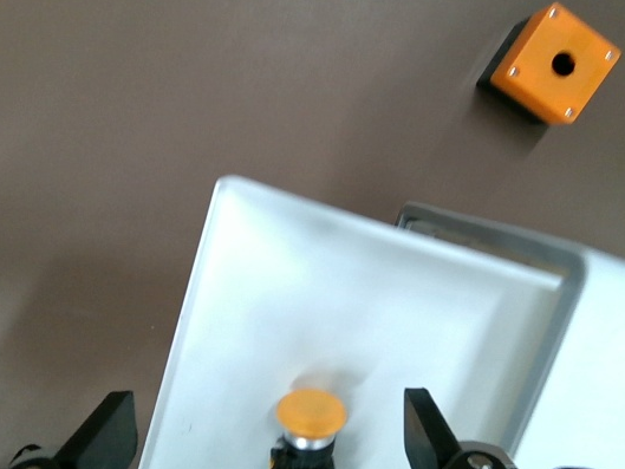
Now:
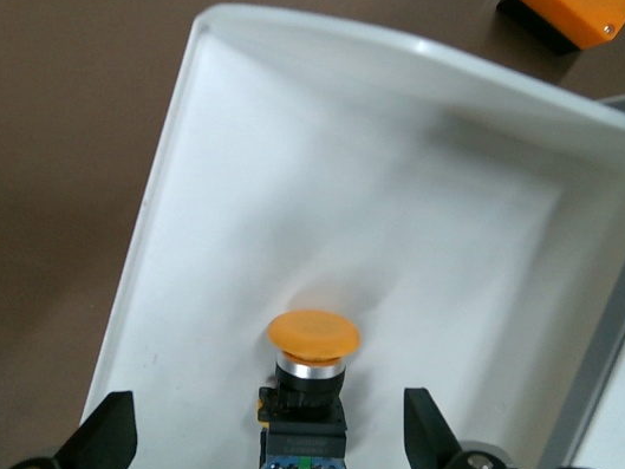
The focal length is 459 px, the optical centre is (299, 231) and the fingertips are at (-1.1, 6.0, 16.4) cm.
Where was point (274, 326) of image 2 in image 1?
[282, 406]
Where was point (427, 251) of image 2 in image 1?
[398, 341]
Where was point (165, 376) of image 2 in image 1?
[199, 441]
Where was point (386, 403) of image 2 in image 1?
[372, 454]
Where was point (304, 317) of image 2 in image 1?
[304, 398]
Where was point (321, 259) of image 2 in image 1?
[317, 350]
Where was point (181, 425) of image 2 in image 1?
out of view
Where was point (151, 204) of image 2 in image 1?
[188, 313]
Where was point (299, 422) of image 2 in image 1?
out of view
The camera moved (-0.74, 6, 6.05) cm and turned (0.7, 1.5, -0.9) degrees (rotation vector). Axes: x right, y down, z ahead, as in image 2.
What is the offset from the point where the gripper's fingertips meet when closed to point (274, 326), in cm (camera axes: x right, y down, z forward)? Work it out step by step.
In image 1: (282, 406)
Lens distortion: small
Corrected for the turn = (282, 406) rotated by (-0.7, -1.5, 0.9) degrees = (267, 412)
Disparity in y = 412 - 326 = 86 px
Pixels from centre = 412 - 231 = 181 px
Depth = (focal length * move down - pixels from centre * move ahead) / disparity = (459 * 6 - 181 * 6.05) / 86 = (2754 - 1095.05) / 86 = 1658.95 / 86 = 19.3 cm
Right of the camera = (x - centre x) * depth / focal length = (274 - 299) * 19.3 / 459 = -1.1 cm
Down from the camera = (y - centre y) * depth / focal length = (326 - 231) * 19.3 / 459 = 4.0 cm
From the fingertips = (right, down, depth) - fingertips = (-1.1, 4.0, 19.3) - (-1.1, 6.0, 16.4) = (0.0, -2.0, 2.9) cm
Between the fingers? no
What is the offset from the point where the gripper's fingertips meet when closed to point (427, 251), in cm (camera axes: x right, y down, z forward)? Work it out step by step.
In image 1: (398, 341)
Lens distortion: small
Corrected for the turn = (398, 341) rotated by (-0.7, -1.5, 0.9) degrees = (384, 348)
Disparity in y = 348 - 251 = 97 px
Pixels from centre = 348 - 231 = 117 px
Depth = (focal length * move down - pixels from centre * move ahead) / disparity = (459 * 6 - 117 * 6.05) / 97 = (2754 - 707.85) / 97 = 2046.15 / 97 = 21.1 cm
Right of the camera = (x - centre x) * depth / focal length = (427 - 299) * 21.1 / 459 = 5.9 cm
Down from the camera = (y - centre y) * depth / focal length = (251 - 231) * 21.1 / 459 = 0.9 cm
From the fingertips = (right, down, depth) - fingertips = (5.9, 0.9, 21.1) - (-1.1, 6.0, 16.4) = (7.0, -5.1, 4.7) cm
Between the fingers? no
